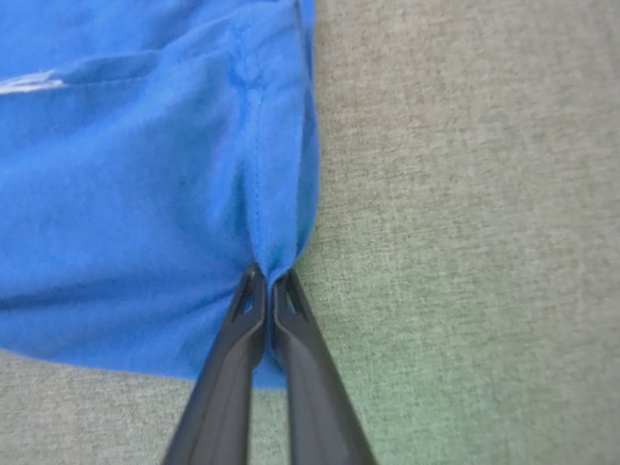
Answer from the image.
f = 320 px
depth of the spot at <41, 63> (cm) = 9.9
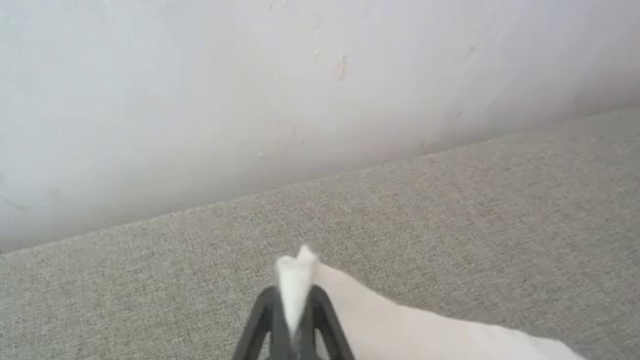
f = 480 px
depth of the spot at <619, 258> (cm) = 23.6
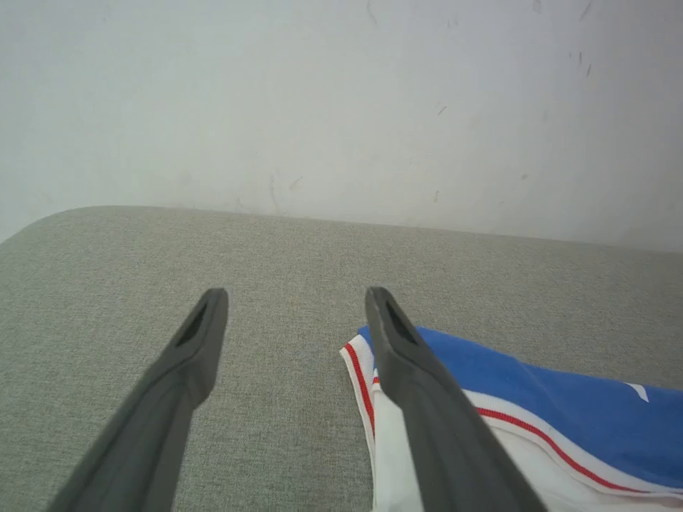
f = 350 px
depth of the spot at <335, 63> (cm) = 49.0
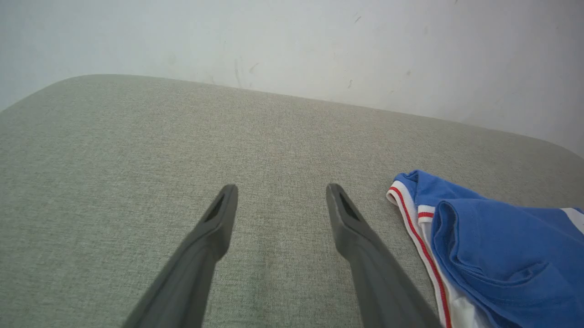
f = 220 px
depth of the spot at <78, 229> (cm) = 15.6
